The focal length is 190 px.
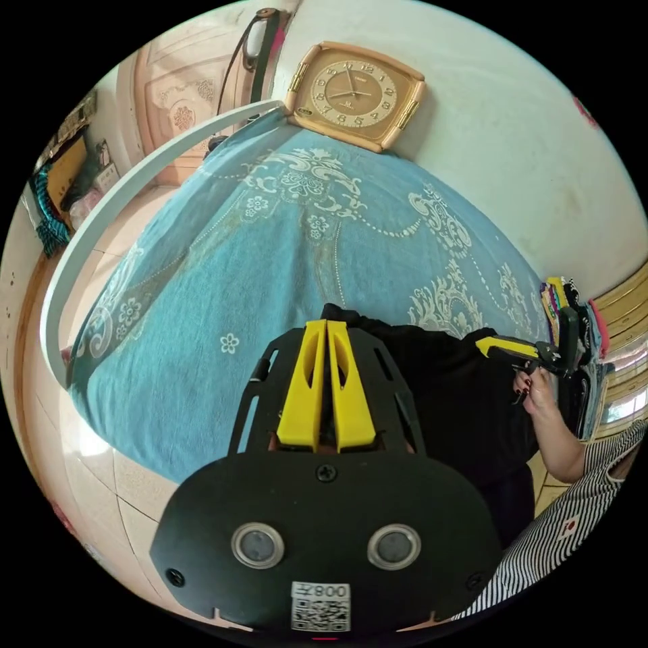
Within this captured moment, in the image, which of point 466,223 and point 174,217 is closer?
point 174,217

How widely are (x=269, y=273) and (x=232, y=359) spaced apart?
12.4cm

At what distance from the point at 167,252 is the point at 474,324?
1.952 ft

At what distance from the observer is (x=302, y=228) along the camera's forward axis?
28.6cm

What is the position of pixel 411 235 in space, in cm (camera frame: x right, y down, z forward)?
(18.3, -20.8, 36.5)

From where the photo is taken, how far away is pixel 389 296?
298 mm

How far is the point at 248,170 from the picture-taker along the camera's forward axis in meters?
0.292

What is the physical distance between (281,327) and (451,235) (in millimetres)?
521

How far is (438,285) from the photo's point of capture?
344 mm

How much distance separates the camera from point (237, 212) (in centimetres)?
26.0

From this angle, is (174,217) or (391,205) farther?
(391,205)

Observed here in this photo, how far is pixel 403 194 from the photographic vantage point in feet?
1.367

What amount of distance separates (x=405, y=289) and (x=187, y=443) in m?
0.392

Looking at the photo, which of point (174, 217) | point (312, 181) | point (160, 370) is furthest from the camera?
point (312, 181)

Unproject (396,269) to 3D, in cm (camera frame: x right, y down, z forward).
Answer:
(12.4, -11.0, 32.1)

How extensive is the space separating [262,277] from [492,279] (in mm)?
627

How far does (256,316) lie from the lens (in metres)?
0.225

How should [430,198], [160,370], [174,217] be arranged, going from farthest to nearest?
1. [430,198]
2. [174,217]
3. [160,370]

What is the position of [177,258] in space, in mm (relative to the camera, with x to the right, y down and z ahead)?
(-219, -103, 211)

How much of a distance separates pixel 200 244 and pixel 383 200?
39.8 centimetres

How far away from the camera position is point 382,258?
1.045 ft

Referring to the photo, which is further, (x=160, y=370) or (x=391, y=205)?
(x=391, y=205)

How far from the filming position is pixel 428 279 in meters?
0.340
